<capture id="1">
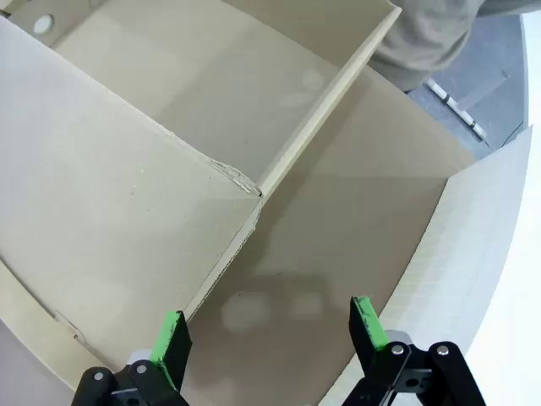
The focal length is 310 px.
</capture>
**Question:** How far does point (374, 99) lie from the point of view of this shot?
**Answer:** approximately 280mm

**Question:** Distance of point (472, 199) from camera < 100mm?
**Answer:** no

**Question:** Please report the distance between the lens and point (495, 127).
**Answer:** approximately 1083mm

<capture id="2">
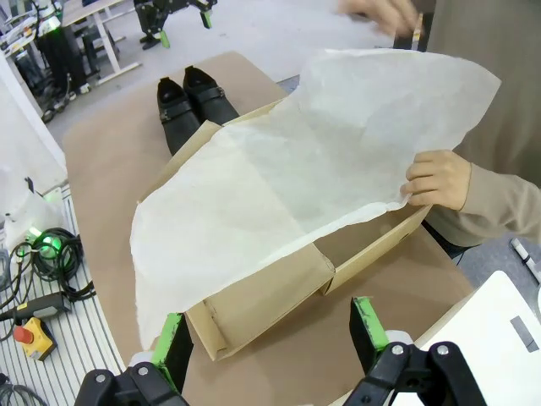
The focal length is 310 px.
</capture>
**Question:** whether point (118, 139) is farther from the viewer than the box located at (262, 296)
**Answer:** yes

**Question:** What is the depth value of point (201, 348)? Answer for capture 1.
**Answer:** approximately 249mm

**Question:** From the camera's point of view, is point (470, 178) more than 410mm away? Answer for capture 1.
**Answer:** no

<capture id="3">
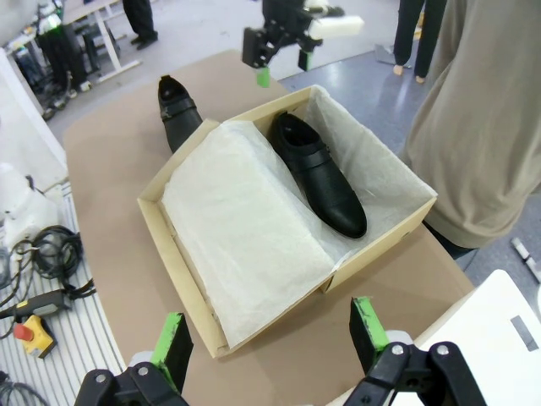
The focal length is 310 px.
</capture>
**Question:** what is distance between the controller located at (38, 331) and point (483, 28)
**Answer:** approximately 981mm

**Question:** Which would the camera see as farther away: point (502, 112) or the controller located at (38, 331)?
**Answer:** the controller located at (38, 331)

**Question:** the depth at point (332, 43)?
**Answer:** approximately 2129mm

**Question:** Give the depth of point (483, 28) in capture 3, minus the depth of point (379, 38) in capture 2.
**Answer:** -1774mm

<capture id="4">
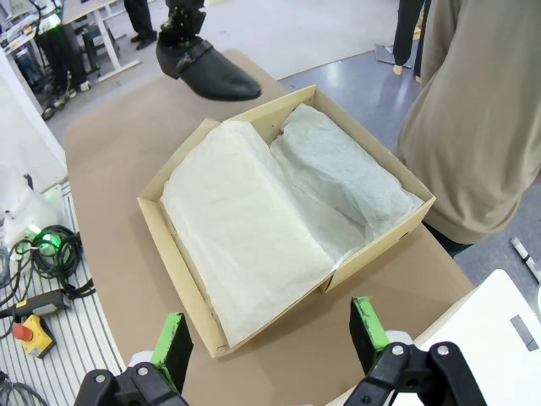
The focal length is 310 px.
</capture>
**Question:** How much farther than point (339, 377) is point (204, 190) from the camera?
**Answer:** approximately 75mm

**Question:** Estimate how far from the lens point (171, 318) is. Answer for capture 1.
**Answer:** approximately 118mm

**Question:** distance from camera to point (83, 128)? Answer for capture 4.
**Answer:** approximately 837mm

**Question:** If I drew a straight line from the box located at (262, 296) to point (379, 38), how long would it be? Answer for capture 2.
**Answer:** approximately 2374mm

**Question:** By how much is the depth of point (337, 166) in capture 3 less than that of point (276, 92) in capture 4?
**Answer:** 166mm

